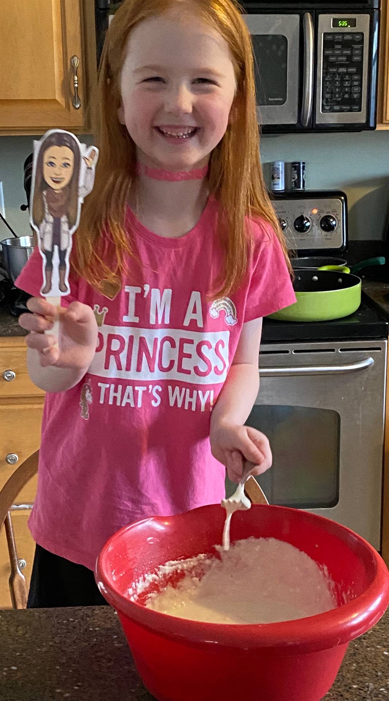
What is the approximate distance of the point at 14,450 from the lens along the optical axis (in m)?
2.01

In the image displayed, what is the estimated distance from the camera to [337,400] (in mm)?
1985

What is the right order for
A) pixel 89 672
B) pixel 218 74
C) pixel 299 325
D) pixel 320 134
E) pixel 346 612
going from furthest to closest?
1. pixel 320 134
2. pixel 299 325
3. pixel 218 74
4. pixel 89 672
5. pixel 346 612

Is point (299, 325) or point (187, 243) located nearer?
point (187, 243)

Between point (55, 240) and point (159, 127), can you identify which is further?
point (159, 127)

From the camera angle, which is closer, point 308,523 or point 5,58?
point 308,523

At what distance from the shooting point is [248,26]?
1974 millimetres

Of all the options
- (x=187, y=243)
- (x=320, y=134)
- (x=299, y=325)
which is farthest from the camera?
(x=320, y=134)

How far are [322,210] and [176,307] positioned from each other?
1.56 meters

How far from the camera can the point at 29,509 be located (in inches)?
81.0

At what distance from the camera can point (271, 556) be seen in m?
0.77

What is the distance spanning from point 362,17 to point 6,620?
1964 millimetres

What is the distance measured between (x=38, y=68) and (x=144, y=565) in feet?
5.70

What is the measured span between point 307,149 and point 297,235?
1.20ft

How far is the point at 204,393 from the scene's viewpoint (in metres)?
1.00

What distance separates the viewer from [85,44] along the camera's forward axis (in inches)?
81.2

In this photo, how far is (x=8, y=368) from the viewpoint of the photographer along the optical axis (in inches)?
75.5

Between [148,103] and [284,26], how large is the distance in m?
1.38

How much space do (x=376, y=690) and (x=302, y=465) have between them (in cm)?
146

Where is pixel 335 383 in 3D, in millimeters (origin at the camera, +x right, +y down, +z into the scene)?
(400, 95, 1970)

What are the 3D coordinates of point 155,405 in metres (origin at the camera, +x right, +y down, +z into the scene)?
(-0.06, 0.08, 1.00)

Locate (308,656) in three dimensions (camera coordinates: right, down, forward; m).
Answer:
(0.09, 0.24, 0.55)

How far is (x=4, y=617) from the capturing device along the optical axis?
74cm
